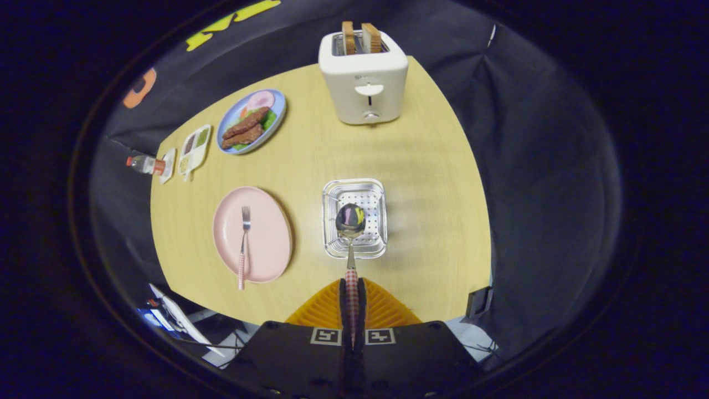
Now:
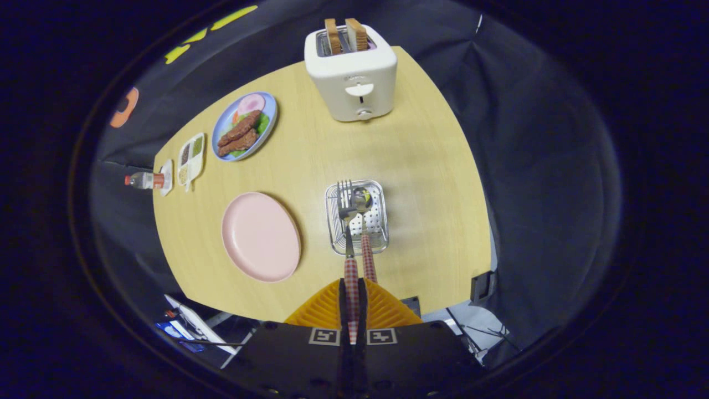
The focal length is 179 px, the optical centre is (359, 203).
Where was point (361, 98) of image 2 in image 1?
[369, 100]
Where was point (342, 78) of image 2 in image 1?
[353, 77]
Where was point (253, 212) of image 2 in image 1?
[248, 207]
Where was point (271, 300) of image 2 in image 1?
[255, 301]
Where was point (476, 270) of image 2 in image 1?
[474, 285]
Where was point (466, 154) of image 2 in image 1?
[470, 163]
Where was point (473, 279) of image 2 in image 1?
[470, 294]
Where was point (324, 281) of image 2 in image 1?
[313, 286]
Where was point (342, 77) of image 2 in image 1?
[353, 75]
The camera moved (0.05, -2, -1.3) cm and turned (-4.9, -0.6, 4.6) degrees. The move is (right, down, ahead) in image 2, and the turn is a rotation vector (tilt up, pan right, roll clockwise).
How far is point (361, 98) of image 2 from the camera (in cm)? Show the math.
In image 1: (369, 100)
Lens distortion: too large to triangulate
Estimated depth ≈ 22.5 cm
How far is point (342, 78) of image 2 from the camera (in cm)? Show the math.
In image 1: (353, 77)
Lens distortion: too large to triangulate
Estimated depth ≈ 17.0 cm
